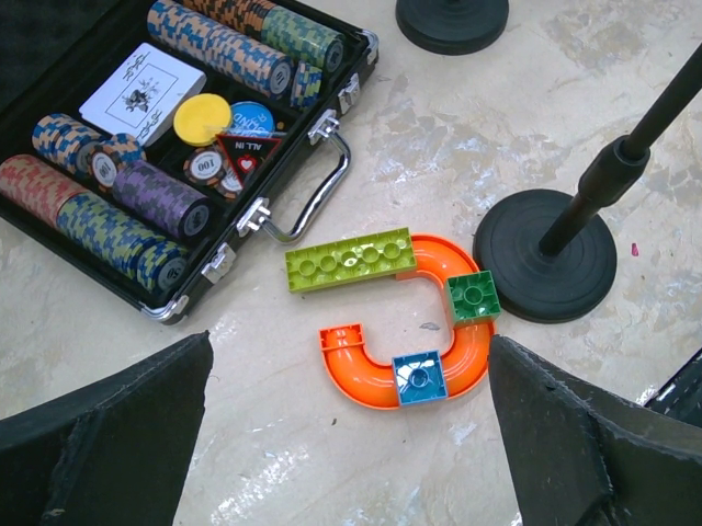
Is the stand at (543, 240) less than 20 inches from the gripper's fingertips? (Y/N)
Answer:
Y.
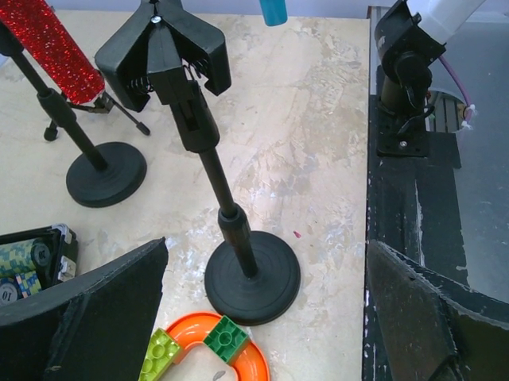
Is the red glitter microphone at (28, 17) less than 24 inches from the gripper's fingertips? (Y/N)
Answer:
Y.
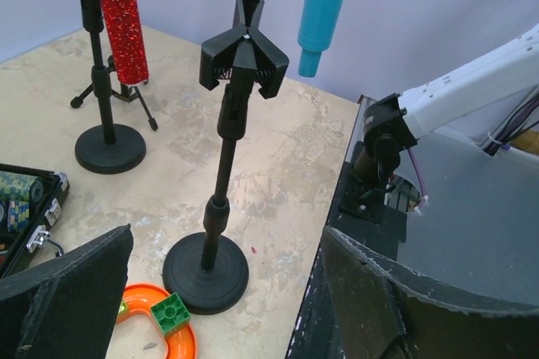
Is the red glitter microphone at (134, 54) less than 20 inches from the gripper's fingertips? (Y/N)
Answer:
Y.
